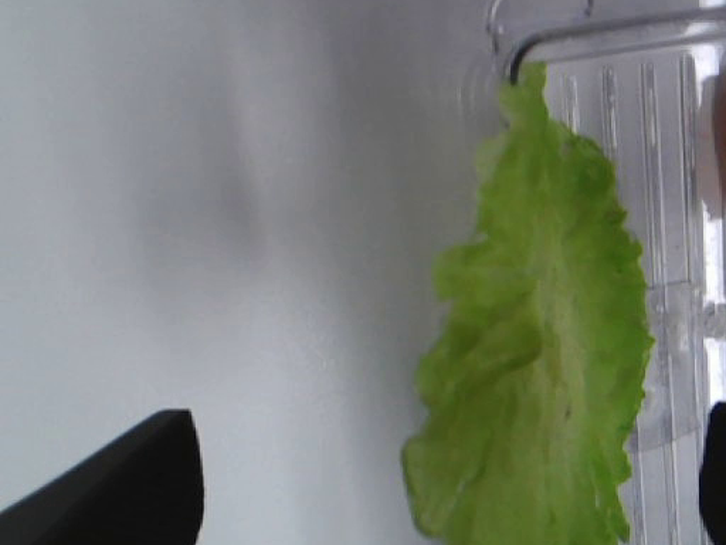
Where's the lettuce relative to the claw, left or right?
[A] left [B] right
B
